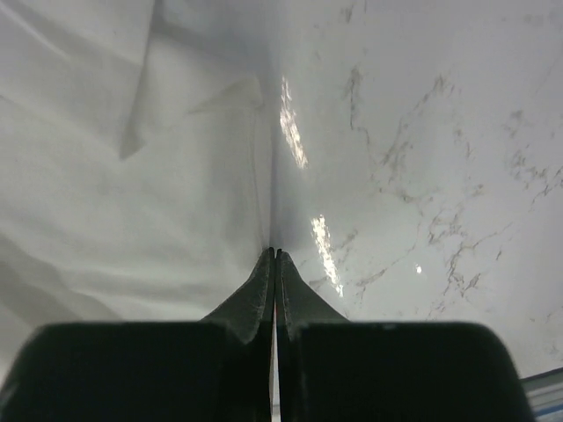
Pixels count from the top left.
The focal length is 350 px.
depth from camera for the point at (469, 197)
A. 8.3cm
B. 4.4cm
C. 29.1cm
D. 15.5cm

D

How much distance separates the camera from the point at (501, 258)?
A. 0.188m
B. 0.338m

A

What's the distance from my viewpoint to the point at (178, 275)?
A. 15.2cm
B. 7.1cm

A

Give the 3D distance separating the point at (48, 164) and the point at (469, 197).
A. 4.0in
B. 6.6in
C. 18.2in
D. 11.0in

B

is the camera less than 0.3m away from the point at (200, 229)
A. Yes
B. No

A

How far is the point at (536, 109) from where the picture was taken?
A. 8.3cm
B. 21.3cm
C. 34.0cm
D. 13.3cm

D

